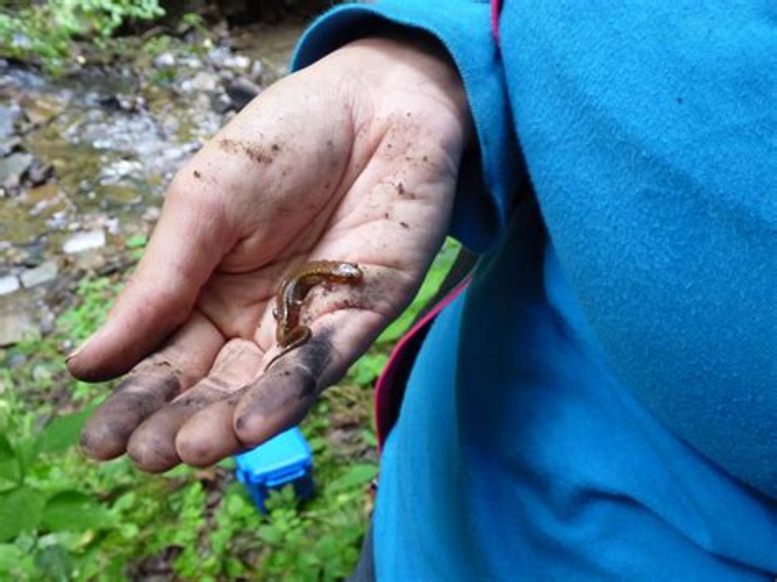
[request] Tell me the distance from the viewpoint to the small salamander.
[reply] Approximately 38.7cm.
[request] How far from the camera would you say point x=587, y=202 is?
[reply] The camera is 35.3cm from point x=587, y=202.
[request] Depth to point x=394, y=102, please.
[reply] Its depth is about 38.9cm.
[request] So how far away from us is point x=356, y=105 in this picture?
[reply] Around 38.9cm.
[request] Now find how far point x=587, y=202 is from the small salamander at pixel x=299, y=294.
[reply] Approximately 10.2cm.
